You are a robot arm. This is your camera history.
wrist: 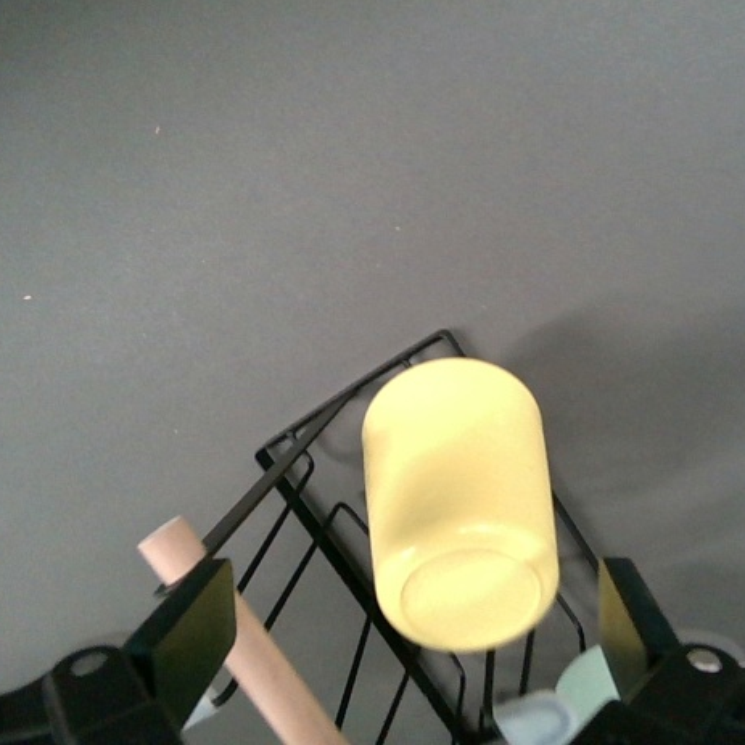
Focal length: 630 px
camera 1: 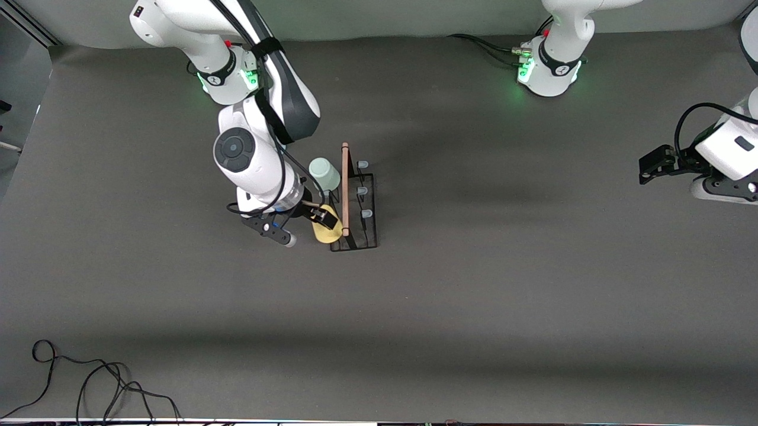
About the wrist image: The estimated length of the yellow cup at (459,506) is 10 centimetres.
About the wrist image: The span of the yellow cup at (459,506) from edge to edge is 6 centimetres.
